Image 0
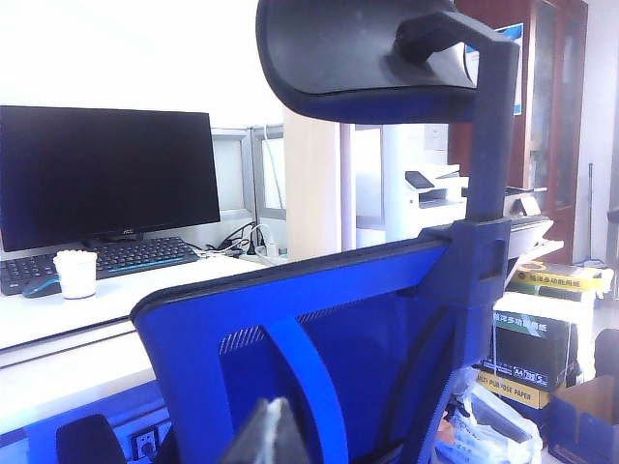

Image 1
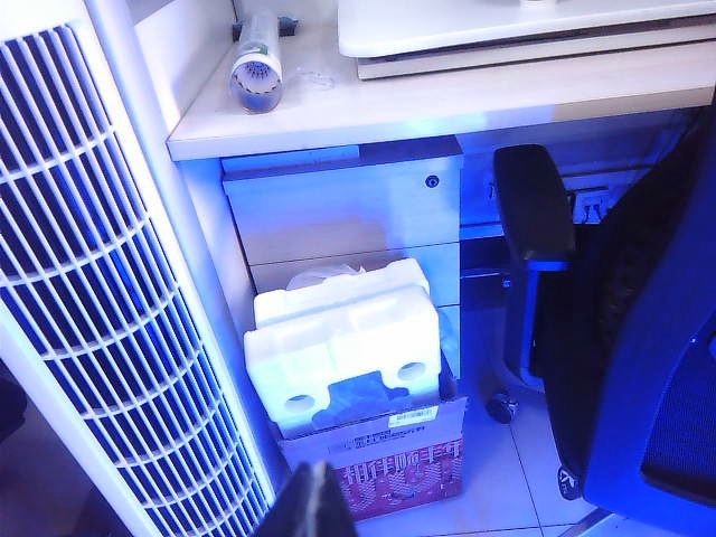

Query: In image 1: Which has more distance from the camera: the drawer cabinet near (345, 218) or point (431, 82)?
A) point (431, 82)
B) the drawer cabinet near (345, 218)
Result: B)
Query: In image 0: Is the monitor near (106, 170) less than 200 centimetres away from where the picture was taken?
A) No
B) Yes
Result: B)
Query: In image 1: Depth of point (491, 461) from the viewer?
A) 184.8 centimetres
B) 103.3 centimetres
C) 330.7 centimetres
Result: B)
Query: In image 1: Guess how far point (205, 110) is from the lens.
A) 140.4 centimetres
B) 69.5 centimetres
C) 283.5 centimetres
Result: B)
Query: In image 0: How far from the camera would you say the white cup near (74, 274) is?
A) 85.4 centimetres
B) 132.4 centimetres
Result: A)
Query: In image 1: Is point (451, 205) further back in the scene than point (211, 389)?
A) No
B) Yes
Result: B)
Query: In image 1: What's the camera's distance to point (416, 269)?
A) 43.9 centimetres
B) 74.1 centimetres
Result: B)
